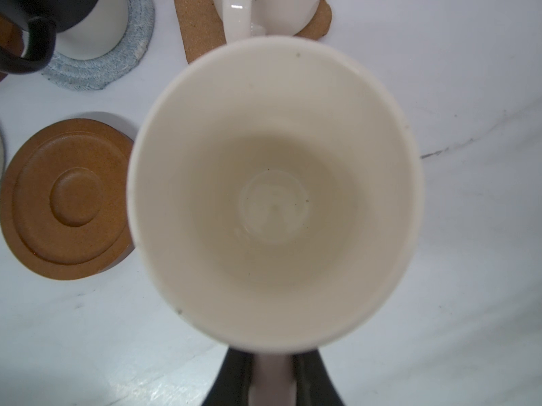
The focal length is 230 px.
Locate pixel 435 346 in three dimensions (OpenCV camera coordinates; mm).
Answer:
(114, 92, 161)

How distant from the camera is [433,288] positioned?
164mm

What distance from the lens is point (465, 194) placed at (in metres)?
0.168

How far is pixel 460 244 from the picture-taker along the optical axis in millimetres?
165

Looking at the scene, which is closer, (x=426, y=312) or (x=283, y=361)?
(x=283, y=361)

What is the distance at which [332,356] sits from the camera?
0.161 meters

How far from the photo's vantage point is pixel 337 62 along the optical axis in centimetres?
6.1

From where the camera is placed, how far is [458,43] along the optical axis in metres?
0.177

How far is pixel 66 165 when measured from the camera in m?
0.166

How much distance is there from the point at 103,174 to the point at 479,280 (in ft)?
0.914

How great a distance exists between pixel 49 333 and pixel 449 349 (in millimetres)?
282

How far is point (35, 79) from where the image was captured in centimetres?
18.1

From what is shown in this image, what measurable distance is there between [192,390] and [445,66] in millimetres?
293

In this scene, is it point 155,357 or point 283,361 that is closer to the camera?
point 283,361

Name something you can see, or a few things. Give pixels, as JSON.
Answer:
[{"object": "off-centre pink cup", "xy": [272, 196]}]

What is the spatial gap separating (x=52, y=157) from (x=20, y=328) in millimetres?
117

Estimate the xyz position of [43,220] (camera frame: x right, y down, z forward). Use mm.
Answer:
(-163, 12, 163)
